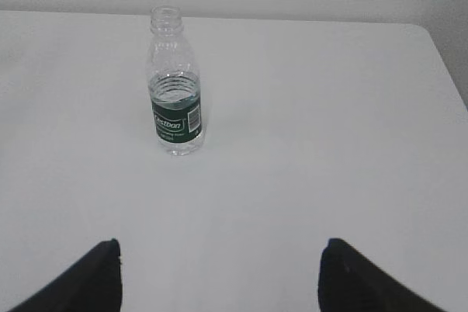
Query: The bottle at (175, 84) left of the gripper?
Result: Yes.
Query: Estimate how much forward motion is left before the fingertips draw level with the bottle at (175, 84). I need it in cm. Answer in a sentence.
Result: Looking down the gripper's axis, the fingertips are behind the bottle at (175, 84) by 30.9 cm.
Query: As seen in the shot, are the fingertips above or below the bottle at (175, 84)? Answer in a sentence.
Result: The fingertips appear below the bottle at (175, 84) in the shot.
